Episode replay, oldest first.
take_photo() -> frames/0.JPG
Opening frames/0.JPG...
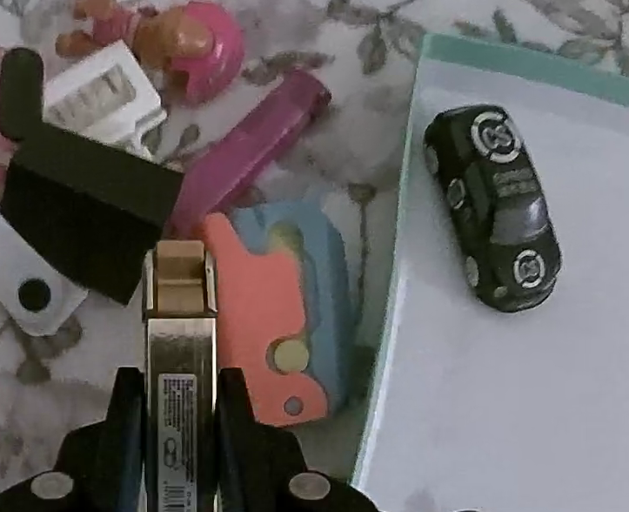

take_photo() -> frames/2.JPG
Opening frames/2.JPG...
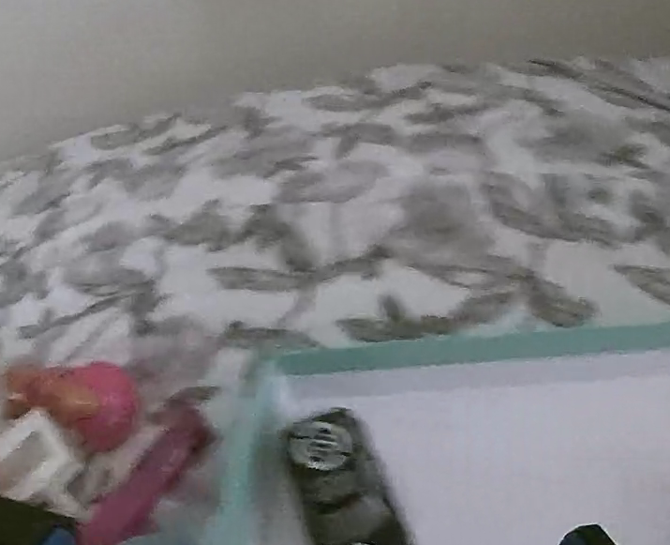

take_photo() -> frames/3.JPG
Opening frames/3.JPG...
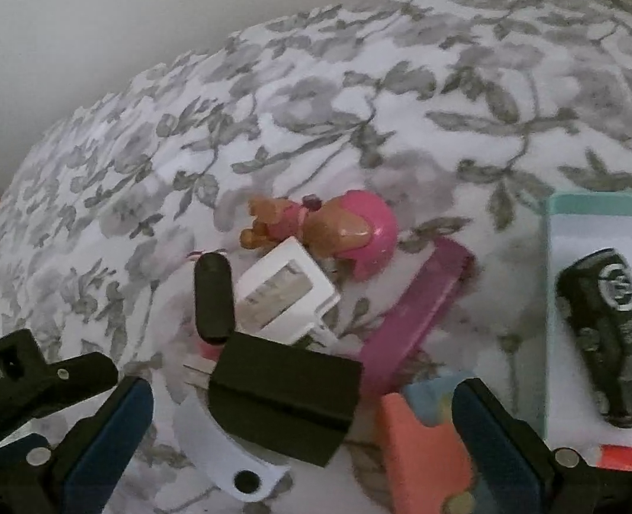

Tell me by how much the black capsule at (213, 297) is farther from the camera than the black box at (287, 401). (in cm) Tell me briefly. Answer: Roughly 3.6 centimeters.
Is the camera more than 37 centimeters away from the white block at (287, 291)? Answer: No
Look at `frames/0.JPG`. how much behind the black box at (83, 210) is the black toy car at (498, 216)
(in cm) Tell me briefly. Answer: The black toy car at (498, 216) is 2.1 centimeters farther back.
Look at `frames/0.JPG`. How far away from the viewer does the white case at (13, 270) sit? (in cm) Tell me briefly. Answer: I'd estimate 13.2 centimeters.
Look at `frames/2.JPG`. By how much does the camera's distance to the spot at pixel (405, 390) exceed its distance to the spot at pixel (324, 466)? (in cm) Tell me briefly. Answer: Just about 4.3 centimeters.
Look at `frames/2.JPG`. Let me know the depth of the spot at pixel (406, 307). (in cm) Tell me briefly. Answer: 26.6 centimeters or so.
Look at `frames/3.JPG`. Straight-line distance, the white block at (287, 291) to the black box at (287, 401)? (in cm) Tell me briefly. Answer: Estimated: 5.5 centimeters.
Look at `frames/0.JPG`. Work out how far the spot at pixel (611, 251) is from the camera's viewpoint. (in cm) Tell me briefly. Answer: I'd say 18.4 centimeters.
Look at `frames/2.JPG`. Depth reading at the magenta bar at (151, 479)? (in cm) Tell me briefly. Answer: It's about 22.0 centimeters away.
